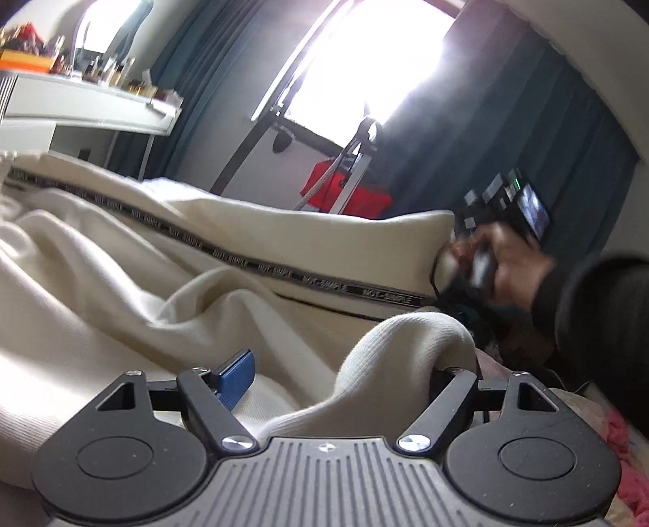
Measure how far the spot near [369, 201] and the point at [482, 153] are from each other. Around 0.82 meters, point to point.
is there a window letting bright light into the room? yes, bright light is coming in through a window at the top.
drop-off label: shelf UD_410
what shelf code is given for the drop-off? UD_410
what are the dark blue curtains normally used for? covering a window and blocking light
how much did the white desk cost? can't tell the price from a photo
